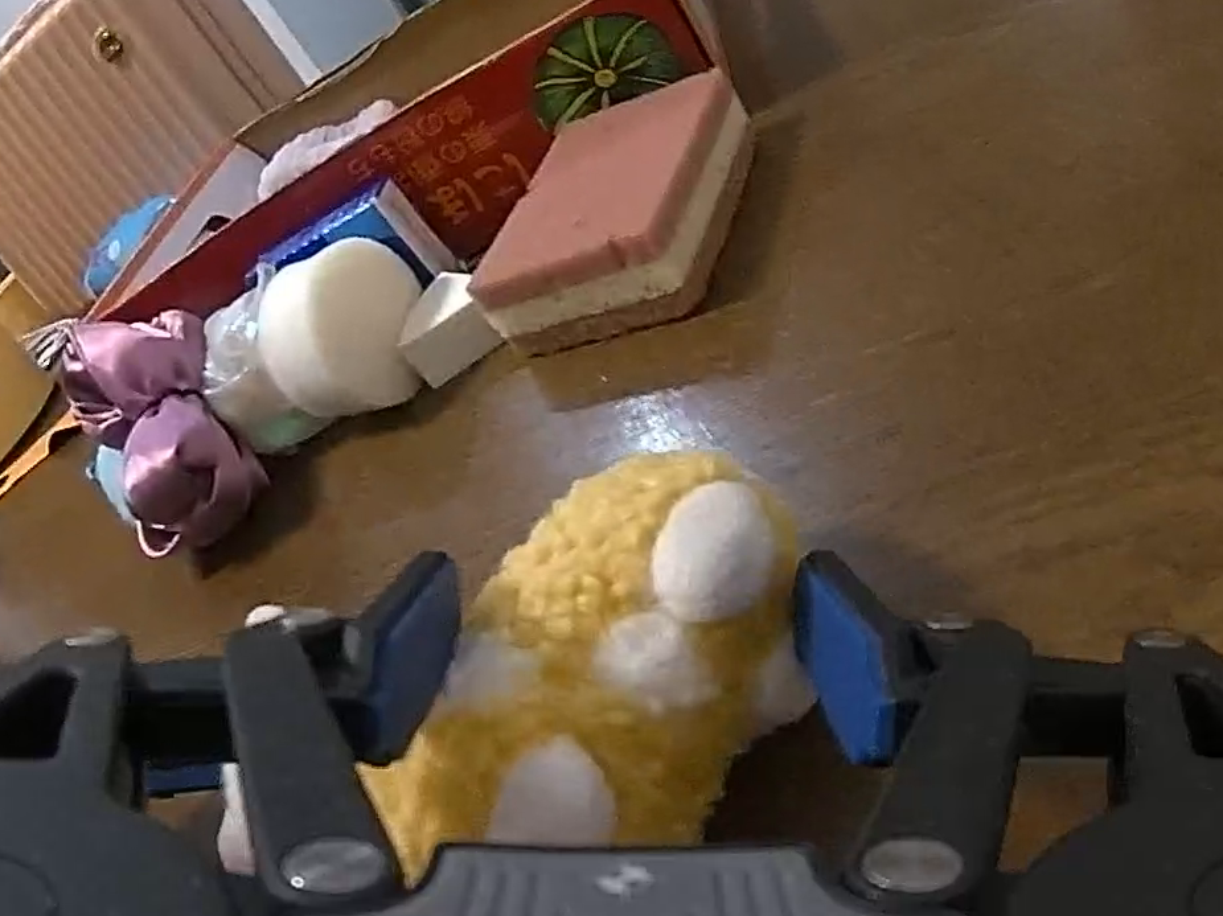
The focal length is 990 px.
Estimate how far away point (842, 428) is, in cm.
22.2
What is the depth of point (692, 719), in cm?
12.7
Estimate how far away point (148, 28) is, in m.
0.649
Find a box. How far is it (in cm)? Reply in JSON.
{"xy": [526, 50], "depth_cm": 35.5}
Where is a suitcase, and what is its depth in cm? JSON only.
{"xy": [114, 86], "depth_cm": 66.9}
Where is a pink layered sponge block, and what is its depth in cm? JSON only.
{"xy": [614, 235], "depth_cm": 28.0}
